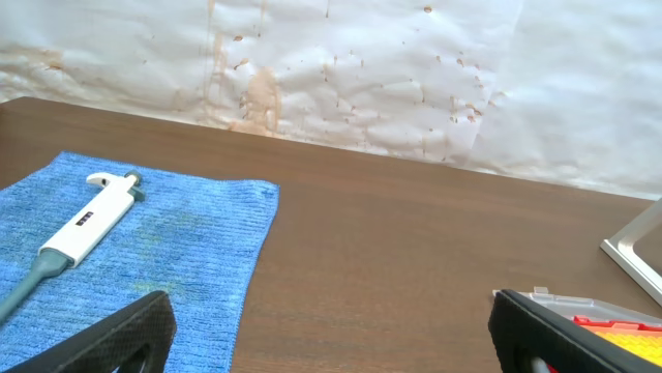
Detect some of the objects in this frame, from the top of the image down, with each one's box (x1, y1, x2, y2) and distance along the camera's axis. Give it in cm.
- blue towel: [0, 152, 279, 372]; 35.6 cm
- white pipette: [0, 171, 145, 324]; 30.4 cm
- white metal stand: [600, 199, 662, 306]; 45.2 cm
- yellow pipette tip rack: [574, 316, 662, 367]; 25.7 cm

